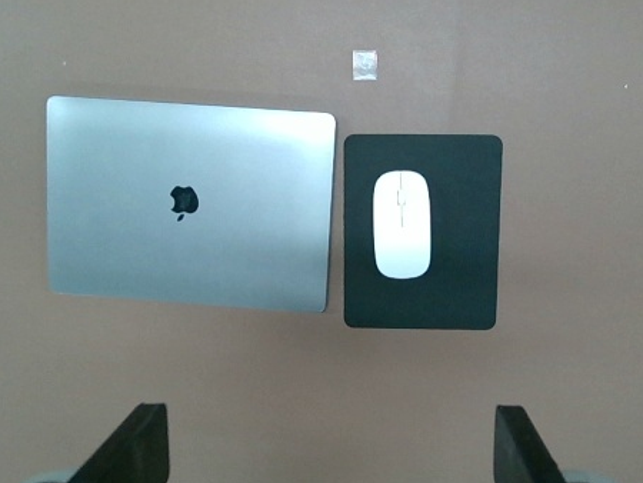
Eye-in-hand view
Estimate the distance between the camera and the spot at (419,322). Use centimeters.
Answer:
Its depth is about 59.5cm.
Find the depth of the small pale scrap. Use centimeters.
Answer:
The depth is 55.2cm.
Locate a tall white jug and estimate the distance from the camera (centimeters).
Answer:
The camera can't see the tall white jug from here.
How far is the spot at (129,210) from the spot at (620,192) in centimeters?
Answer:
Somewhere around 51.5cm.
